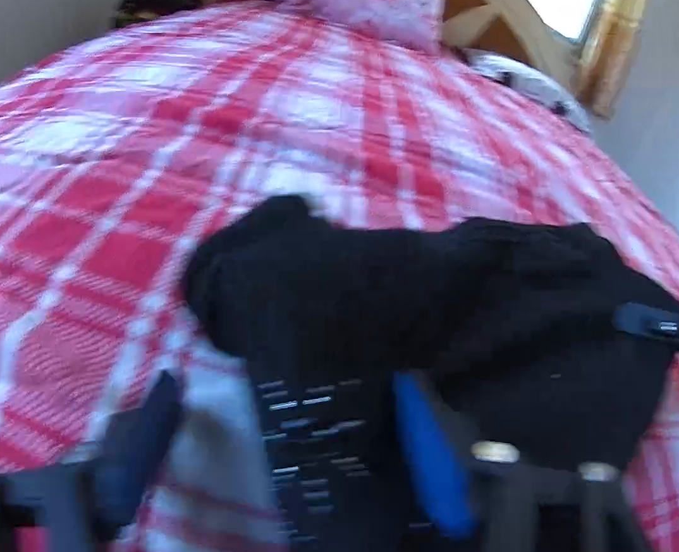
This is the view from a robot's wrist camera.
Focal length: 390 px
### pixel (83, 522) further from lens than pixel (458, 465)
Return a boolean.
False

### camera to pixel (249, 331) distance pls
117 mm.

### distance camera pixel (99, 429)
95 mm.

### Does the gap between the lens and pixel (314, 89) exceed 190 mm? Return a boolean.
True

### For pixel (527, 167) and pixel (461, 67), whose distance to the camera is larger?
Pixel (461, 67).

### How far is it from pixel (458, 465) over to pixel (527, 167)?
461 mm.

